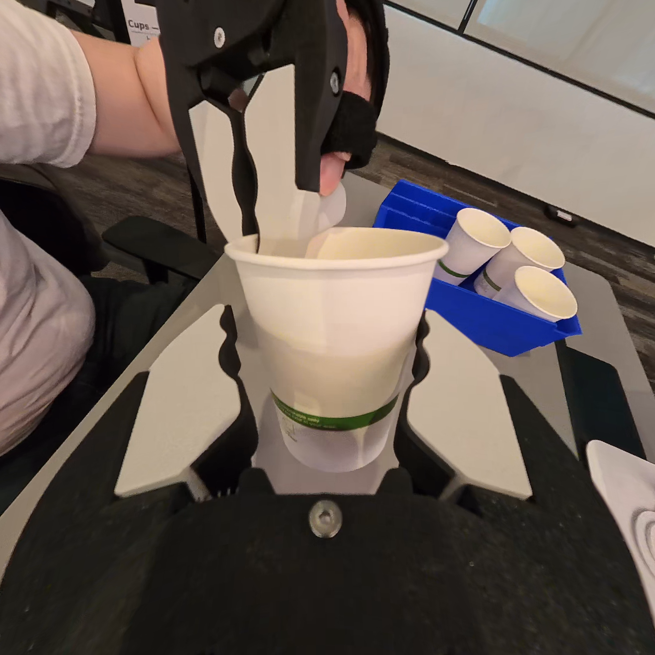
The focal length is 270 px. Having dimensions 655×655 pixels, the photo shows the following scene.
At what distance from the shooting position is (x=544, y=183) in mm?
2375

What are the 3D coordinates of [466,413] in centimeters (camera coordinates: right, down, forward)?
(3.7, 2.3, 7.3)

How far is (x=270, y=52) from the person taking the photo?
0.101 metres

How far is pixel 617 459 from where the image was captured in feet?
1.258

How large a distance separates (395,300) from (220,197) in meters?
0.101

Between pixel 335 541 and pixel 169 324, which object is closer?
pixel 335 541

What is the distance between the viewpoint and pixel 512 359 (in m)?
0.444

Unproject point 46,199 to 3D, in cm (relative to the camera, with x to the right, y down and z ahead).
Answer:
(-50.8, -23.2, 49.7)

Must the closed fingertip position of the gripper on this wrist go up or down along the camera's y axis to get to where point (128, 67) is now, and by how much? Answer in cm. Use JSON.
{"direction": "up", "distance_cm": 24.8}

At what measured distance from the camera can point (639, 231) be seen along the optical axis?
245.2 centimetres

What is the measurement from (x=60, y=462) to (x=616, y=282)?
10.279 ft

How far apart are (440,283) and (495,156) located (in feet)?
8.994

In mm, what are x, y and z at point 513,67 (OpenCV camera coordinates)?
(1299, -1810, 1914)

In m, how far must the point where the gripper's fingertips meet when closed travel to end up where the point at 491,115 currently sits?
2.878

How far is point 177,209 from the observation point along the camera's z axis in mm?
1476

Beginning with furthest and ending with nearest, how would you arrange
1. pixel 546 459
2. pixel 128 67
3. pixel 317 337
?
pixel 128 67 → pixel 317 337 → pixel 546 459

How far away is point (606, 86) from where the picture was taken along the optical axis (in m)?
1.894

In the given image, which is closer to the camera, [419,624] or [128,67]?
[419,624]

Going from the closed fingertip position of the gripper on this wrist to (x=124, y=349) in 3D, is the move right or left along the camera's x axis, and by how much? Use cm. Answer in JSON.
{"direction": "left", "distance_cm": 32.7}

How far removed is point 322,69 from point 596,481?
1.725 feet

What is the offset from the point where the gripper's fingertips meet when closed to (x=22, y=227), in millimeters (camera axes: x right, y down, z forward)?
(-567, -177, 368)

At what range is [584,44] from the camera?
70.35 inches

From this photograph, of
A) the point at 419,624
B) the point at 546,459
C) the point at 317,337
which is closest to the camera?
the point at 419,624

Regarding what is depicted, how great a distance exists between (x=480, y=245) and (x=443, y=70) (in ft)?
8.156

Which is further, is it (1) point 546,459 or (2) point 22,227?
(2) point 22,227

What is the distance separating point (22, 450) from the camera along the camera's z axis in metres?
0.342

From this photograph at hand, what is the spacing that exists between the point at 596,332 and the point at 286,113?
685 millimetres
